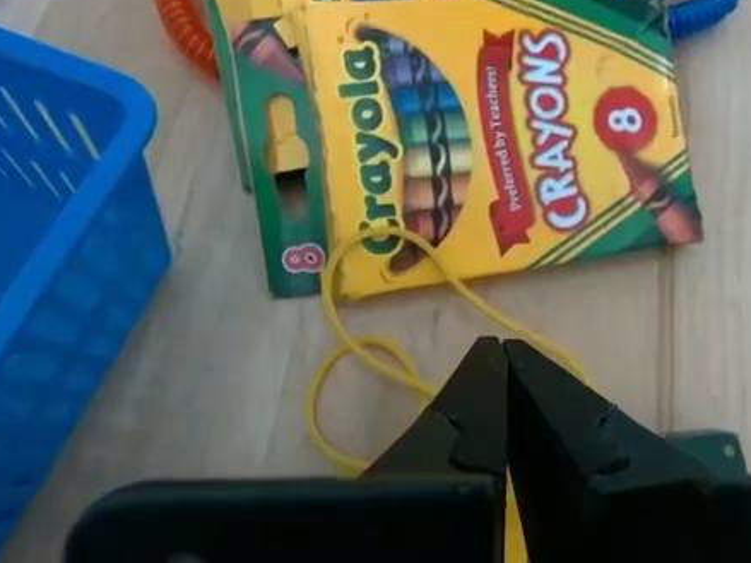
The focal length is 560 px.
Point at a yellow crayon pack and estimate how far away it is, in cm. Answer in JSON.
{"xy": [505, 137], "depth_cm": 13.8}
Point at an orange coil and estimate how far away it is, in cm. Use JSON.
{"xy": [170, 4], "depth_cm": 15.4}
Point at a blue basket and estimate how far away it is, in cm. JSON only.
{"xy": [14, 129], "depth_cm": 11.5}
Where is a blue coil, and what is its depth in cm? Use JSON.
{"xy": [698, 14], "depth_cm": 17.8}
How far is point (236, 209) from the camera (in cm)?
14.5
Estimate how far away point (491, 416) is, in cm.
7.2
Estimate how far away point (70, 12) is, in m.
0.161
